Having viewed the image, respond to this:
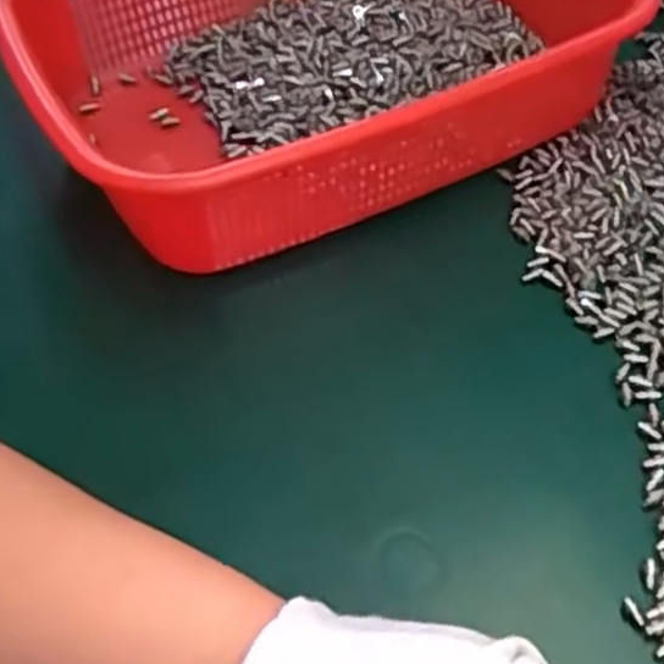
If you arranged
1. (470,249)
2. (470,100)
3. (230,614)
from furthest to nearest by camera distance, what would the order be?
(470,249) → (470,100) → (230,614)

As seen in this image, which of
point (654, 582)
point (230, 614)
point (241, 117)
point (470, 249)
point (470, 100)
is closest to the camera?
point (230, 614)

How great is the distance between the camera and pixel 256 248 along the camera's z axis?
0.405m

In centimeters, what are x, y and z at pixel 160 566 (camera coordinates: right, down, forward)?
(-4.7, 6.5, 26.8)

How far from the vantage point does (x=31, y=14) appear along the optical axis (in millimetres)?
472

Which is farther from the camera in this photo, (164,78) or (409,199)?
(164,78)

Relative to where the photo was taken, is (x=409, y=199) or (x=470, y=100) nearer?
(x=470, y=100)

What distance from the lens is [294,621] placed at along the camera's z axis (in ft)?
0.793

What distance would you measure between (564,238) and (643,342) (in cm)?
6.4

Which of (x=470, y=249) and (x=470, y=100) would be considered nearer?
(x=470, y=100)

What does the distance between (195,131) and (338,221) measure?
104 millimetres

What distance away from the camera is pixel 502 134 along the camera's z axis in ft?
1.380

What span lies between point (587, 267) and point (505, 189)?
0.064 meters

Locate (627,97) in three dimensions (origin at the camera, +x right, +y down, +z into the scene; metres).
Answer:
(0.151, -0.120, 0.457)

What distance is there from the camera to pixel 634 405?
0.355 meters

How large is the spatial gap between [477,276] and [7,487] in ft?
0.698

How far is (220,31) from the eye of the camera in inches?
19.71

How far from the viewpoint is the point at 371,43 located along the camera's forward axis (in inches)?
19.25

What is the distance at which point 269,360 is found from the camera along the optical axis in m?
0.427

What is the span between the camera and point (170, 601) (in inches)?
10.26

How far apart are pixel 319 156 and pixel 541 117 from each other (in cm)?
12.5

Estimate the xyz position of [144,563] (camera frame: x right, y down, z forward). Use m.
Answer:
(-0.052, 0.064, 0.269)

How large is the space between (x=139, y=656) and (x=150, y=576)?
0.070 ft
